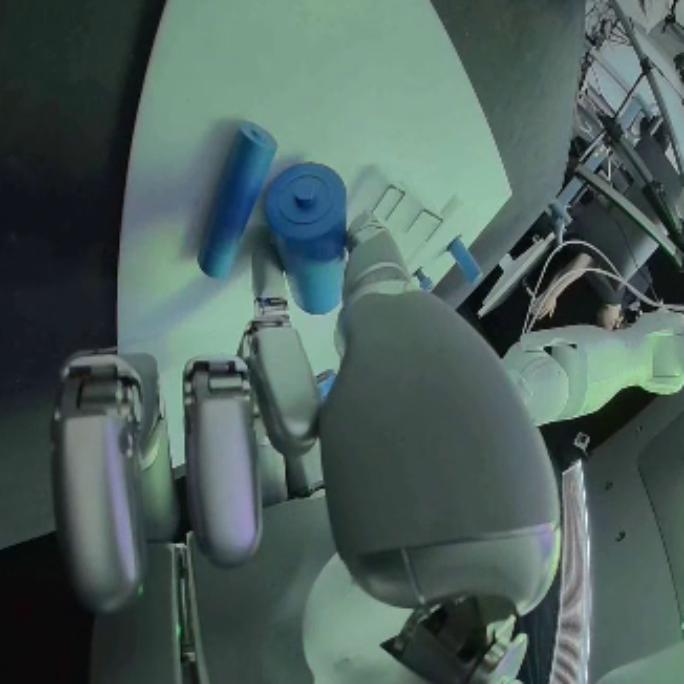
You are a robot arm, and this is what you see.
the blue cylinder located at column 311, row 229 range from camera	10.6cm
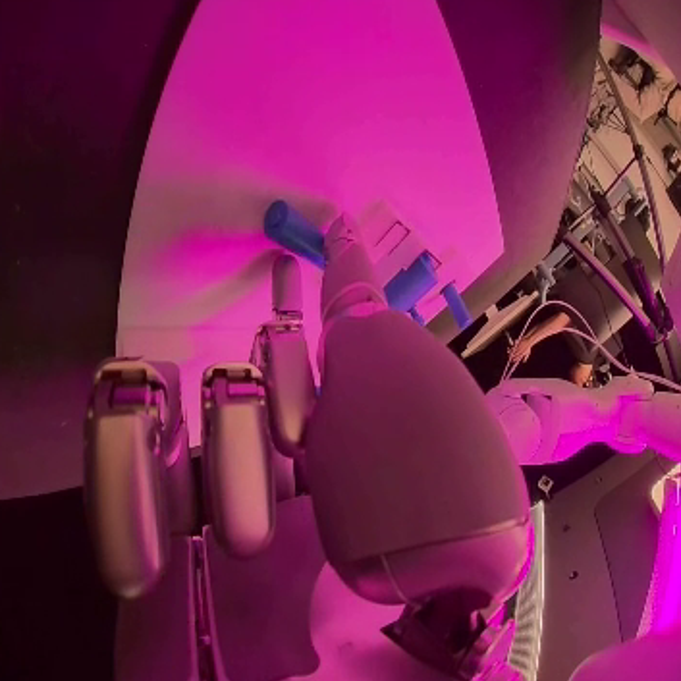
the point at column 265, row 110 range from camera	7.3cm
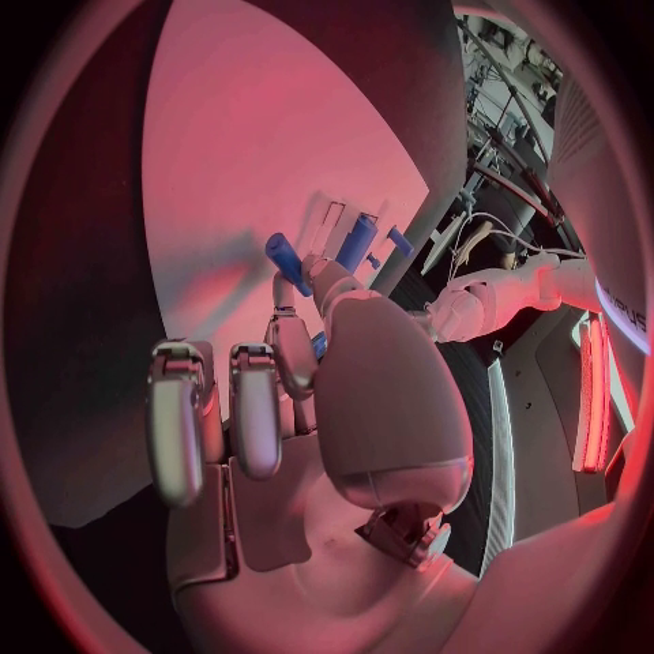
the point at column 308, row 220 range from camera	13.8cm
